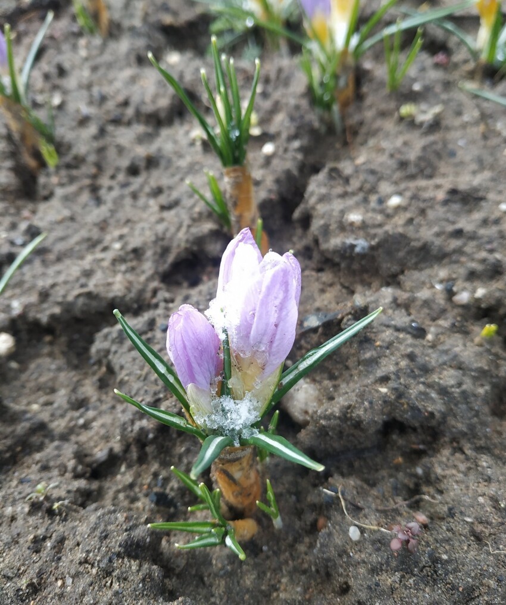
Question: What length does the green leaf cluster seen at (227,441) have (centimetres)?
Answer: 6.6 centimetres

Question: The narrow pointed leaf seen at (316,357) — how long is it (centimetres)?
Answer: 3.8 centimetres

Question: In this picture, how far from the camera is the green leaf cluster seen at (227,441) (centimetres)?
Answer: 13.3 centimetres

